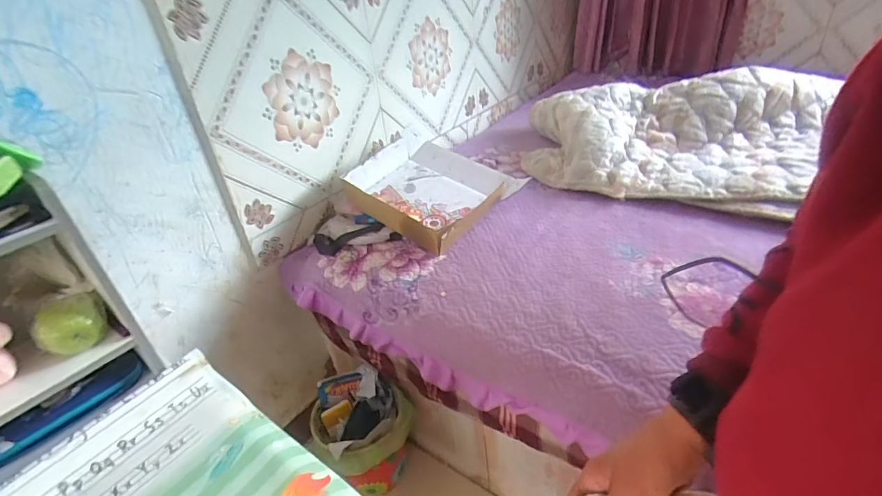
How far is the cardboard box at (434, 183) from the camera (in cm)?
113.5
